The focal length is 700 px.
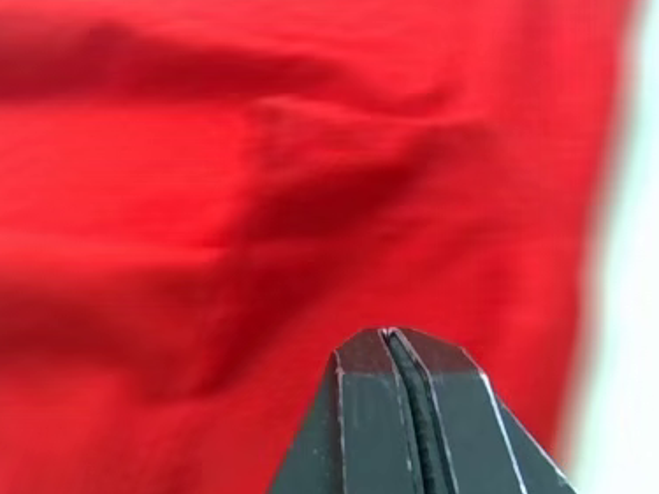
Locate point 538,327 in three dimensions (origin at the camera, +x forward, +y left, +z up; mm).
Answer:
(143, -43, -17)

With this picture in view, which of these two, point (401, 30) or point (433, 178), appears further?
point (401, 30)

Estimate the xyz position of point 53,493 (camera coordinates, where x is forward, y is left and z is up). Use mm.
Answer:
(124, 51, -46)

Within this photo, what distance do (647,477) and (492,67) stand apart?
5.13 inches

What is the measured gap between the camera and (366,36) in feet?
0.782

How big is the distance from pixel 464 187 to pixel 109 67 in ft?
0.461

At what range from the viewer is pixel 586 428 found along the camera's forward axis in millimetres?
131

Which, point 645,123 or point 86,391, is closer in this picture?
point 86,391

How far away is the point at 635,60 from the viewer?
20.9 centimetres

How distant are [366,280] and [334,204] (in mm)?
20

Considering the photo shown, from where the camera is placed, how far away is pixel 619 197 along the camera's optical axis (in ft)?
0.561

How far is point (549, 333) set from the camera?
14.3 centimetres

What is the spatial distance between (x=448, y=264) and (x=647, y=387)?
46 mm

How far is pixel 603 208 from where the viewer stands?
16.9 cm

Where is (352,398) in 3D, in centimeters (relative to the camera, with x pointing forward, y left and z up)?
(7.1, -0.2, -1.6)

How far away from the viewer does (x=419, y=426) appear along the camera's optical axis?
6.9 centimetres

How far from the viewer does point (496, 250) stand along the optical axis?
0.495 ft

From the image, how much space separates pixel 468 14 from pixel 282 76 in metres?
0.068

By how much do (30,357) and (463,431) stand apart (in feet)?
0.366

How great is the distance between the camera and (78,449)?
0.129 metres

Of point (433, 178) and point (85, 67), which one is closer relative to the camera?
point (433, 178)
